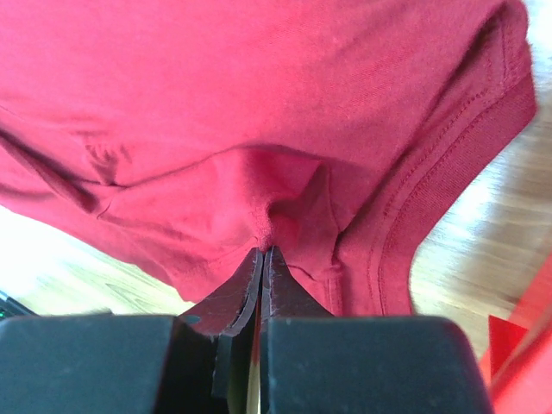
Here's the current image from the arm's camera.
> I need the actual distance from pixel x=511, y=163 to pixel x=480, y=238, not the on-screen one. Give it in cm. A rough figure will do.
Roughly 4 centimeters.
> Between pixel x=84, y=186 and pixel x=482, y=260, how far is it, in cm? A rough figure will do.
roughly 31 centimeters
> Pixel x=536, y=241 — depth, in cm? A rough figure will do.
I'd say 16 centimeters.
> Please report the distance between the lens and pixel x=166, y=319. Give it in cm. A rough figure will do.
3 centimeters from the camera.
